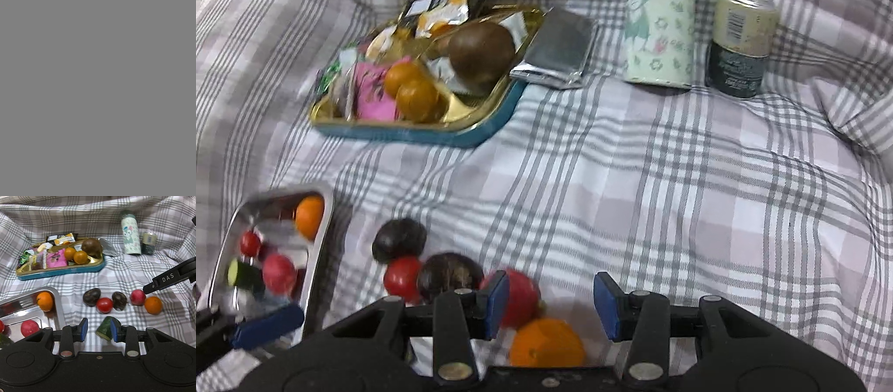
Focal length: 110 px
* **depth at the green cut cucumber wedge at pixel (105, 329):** 18.5 cm
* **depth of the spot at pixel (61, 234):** 40.8 cm
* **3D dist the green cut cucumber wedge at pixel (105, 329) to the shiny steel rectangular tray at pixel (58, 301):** 11.0 cm
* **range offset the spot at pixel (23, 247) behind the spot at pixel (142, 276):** 5.3 cm
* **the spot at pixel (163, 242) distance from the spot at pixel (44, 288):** 47.6 cm
